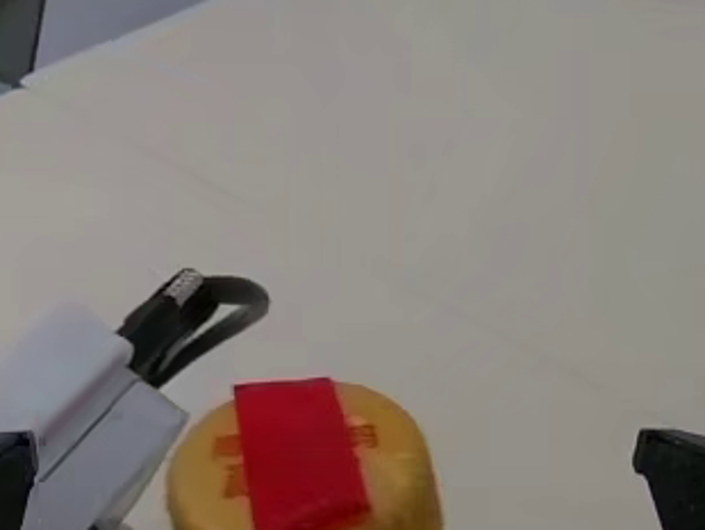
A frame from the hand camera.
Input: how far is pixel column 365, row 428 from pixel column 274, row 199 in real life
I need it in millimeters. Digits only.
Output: 426
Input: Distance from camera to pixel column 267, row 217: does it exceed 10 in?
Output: yes
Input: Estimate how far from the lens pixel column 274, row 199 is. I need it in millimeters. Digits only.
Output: 514
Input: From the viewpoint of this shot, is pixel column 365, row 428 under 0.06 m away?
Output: no
